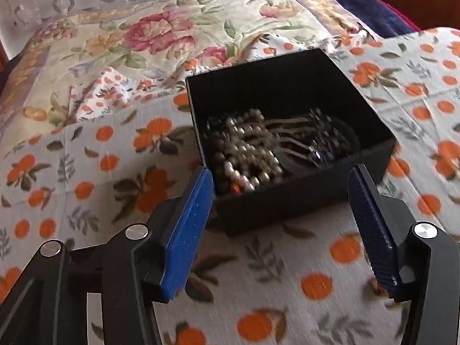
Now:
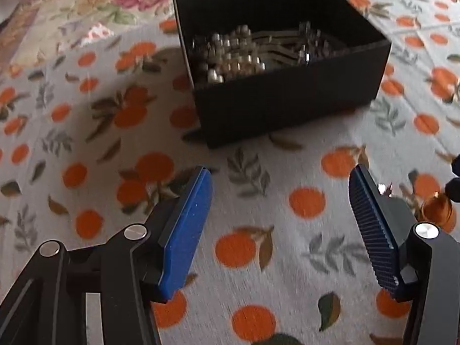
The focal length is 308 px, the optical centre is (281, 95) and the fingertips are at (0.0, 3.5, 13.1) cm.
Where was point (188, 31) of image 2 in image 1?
[201, 114]
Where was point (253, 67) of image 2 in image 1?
[267, 161]
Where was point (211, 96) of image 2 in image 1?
[230, 201]
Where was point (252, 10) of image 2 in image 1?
[264, 92]
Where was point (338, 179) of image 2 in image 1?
[345, 264]
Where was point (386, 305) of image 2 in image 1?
out of view
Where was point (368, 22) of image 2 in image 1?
[376, 115]
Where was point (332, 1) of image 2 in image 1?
[342, 89]
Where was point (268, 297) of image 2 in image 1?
out of view
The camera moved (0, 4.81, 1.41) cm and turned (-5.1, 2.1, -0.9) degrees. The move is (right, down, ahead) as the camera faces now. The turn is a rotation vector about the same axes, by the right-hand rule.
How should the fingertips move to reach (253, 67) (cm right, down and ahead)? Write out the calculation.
Match in image 1: (267, 161)
Lens distortion: small
Without the rotation = (267, 161) rotated by (5.1, -2.1, 0.9) degrees = (255, 133)
Disparity in y = 133 − 67 = 66 px
Pixels from centre = 133 − 95 = 38 px
Depth = (focal length × move down − pixels from centre × move ahead) / disparity = (308 × 4.81 − 38 × 1.41) / 66 = (1481.48 − 53.58) / 66 = 1427.9 / 66 = 21.6 cm
Right of the camera = (x − centre x) × depth / focal length = (253 − 281) × 21.6 / 308 = -2.0 cm
Down from the camera = (y − centre y) × depth / focal length = (67 − 95) × 21.6 / 308 = -2.0 cm
From the fingertips = (right, down, depth) − fingertips = (-2.0, -2.0, 21.6) − (0.0, 3.5, 13.1) = (-2.0, -5.5, 8.5) cm
Would closing now pinch that exact spot? no
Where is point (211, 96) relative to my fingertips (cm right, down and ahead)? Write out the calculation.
Match in image 1: (230, 201)
Lens distortion: too large to triangulate
Estimated depth ≈ 16.2 cm
Right of the camera = (x − centre x) × depth / focal length = (211 − 281) × 16.2 / 308 = -3.7 cm
Down from the camera = (y − centre y) × depth / focal length = (96 − 95) × 16.2 / 308 = 0.1 cm
From the fingertips = (right, down, depth) − fingertips = (-3.7, 0.1, 16.2) − (0.0, 3.5, 13.1) = (-3.7, -3.4, 3.1) cm
Would closing now pinch that exact spot? no
